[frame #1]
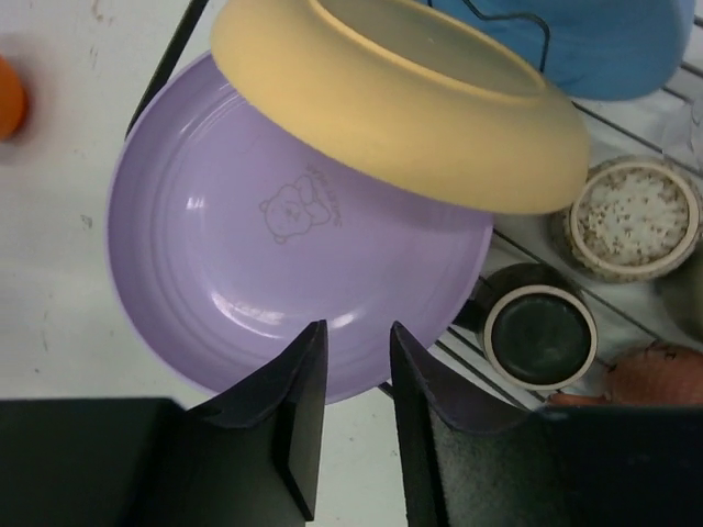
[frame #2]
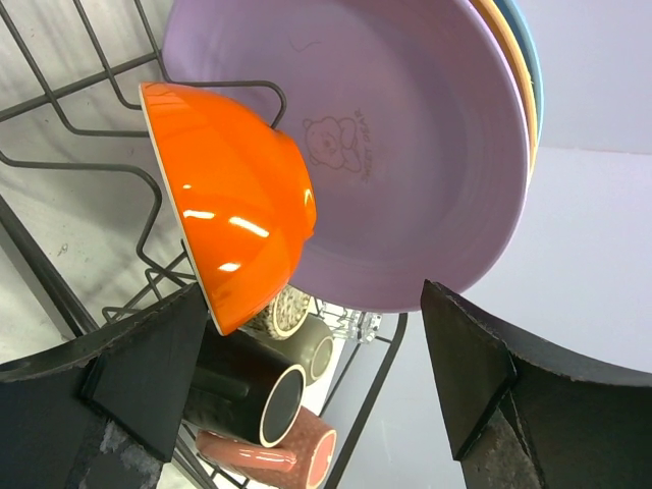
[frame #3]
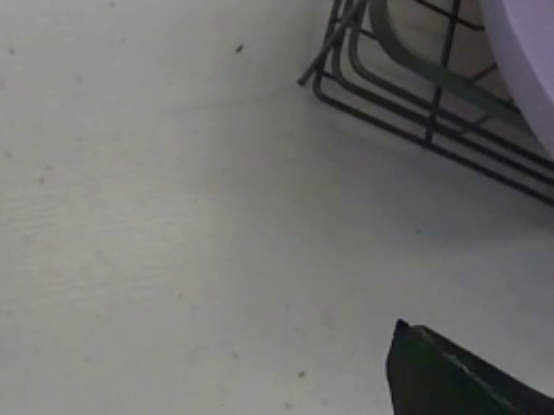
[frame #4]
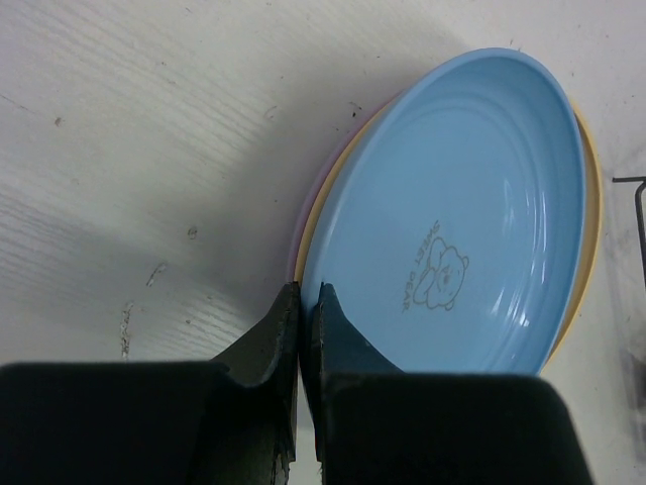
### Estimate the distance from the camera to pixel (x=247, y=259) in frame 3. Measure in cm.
Estimated at 38.4 cm.

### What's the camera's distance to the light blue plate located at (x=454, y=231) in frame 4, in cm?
I'd say 19.9 cm.

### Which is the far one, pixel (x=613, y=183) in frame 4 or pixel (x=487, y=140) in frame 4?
Pixel (x=613, y=183) in frame 4 is deeper.

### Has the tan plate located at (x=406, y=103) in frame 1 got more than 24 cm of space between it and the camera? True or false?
False

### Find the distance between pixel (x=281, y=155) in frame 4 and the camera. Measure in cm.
That's 17.6 cm.

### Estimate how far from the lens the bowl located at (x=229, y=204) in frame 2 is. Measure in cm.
Somewhere near 11.8 cm.

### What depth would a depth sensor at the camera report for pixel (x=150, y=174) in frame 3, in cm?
Roughly 37.3 cm.

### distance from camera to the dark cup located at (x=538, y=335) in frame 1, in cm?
I'd estimate 19.4 cm.

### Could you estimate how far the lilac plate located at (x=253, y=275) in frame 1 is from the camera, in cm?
The depth is 23.2 cm.

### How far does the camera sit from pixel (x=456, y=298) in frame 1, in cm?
It's 18.4 cm away.

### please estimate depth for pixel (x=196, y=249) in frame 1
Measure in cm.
It's 23.9 cm away.

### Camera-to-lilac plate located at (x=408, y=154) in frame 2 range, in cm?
Roughly 19.4 cm.

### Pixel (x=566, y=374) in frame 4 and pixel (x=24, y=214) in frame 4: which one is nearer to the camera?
Pixel (x=24, y=214) in frame 4 is closer to the camera.

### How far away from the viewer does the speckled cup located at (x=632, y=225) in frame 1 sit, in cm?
It's 21.9 cm away.

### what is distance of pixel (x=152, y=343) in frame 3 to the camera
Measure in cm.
It's roughly 35.7 cm from the lens.

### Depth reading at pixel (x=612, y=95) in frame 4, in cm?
It's about 27.2 cm away.

